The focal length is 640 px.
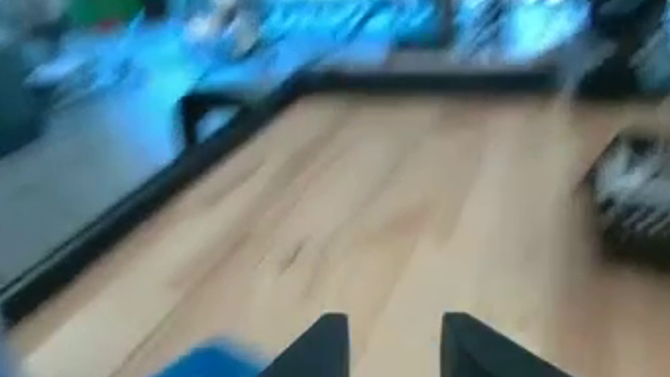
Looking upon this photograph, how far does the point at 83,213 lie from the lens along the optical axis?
2.83 meters

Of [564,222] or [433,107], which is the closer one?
[564,222]

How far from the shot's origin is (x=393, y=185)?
0.55 m

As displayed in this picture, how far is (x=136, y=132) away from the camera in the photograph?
12.550 feet

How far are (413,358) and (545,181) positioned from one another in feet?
0.79

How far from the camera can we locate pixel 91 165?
337.5 cm

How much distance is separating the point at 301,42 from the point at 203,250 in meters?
4.67

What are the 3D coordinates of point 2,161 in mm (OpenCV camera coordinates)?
(-1886, -147, 3632)

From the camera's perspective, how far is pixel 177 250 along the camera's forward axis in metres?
0.48

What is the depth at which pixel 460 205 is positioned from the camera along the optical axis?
19.62 inches

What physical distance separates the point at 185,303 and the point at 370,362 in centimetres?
14.2

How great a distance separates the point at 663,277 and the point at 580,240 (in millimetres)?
63

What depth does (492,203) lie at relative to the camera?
1.626 ft

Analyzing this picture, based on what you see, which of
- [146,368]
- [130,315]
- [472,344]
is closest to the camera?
[472,344]

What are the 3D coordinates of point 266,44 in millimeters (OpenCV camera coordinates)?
(-538, -1121, 5085)

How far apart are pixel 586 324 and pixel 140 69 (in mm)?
5148

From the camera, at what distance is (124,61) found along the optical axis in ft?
16.83

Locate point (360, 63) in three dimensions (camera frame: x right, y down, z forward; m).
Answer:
(0.034, -0.165, 0.863)

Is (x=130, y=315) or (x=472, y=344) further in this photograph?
(x=130, y=315)

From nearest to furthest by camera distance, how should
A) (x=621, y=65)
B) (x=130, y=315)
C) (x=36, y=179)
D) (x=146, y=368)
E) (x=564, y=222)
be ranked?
(x=146, y=368), (x=130, y=315), (x=564, y=222), (x=621, y=65), (x=36, y=179)

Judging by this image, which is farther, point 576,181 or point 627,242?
point 576,181

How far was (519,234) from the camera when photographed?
446 mm

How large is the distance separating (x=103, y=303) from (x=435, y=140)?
1.144ft
